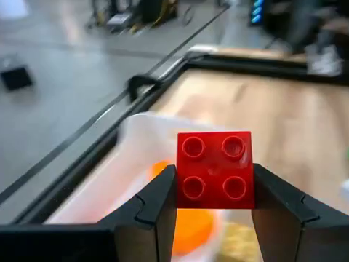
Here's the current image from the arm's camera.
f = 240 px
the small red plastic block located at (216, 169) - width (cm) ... 3
